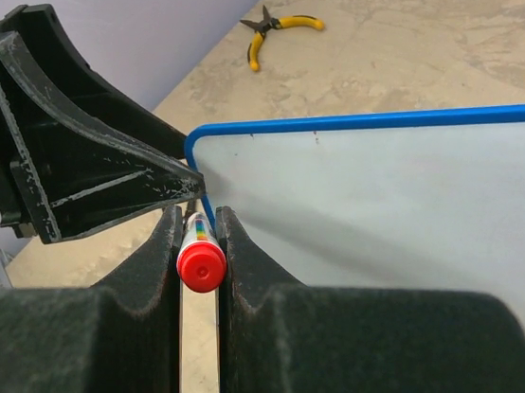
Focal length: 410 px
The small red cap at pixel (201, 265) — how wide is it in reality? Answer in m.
0.01
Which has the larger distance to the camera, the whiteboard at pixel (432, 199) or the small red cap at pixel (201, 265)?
whiteboard
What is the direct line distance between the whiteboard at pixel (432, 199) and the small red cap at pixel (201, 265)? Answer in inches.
5
